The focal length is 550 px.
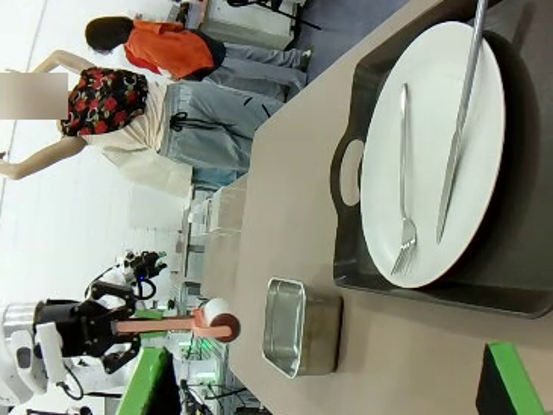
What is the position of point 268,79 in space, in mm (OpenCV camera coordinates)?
(-75, -1064, 4503)

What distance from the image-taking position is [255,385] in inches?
41.19

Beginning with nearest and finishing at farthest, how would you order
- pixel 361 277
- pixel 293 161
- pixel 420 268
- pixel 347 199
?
pixel 420 268
pixel 361 277
pixel 347 199
pixel 293 161

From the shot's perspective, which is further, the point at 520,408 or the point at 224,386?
the point at 224,386

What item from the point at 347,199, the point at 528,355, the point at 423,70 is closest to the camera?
the point at 528,355

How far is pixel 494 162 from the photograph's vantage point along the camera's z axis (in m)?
0.399

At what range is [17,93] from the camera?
1965 mm

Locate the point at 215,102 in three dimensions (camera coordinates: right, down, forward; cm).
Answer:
(-23.4, -39.8, 205.7)

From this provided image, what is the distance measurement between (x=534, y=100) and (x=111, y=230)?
4.718 metres

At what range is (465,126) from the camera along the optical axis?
454mm

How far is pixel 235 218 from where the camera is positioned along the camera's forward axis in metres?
2.237

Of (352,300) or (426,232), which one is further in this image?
(352,300)

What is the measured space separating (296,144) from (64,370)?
0.574 meters

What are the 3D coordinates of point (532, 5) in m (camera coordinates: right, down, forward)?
(0.206, -0.168, 0.395)

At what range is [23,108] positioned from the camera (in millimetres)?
1964

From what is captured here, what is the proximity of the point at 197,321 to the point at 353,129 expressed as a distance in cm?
32.4

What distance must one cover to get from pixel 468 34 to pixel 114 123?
5.630 ft

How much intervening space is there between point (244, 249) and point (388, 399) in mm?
764

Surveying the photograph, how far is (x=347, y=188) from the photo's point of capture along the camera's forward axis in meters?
0.719

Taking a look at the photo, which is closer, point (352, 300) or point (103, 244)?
point (352, 300)

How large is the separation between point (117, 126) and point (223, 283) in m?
0.872

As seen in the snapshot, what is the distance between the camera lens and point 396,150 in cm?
57.6

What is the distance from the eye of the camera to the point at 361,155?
69.7 centimetres
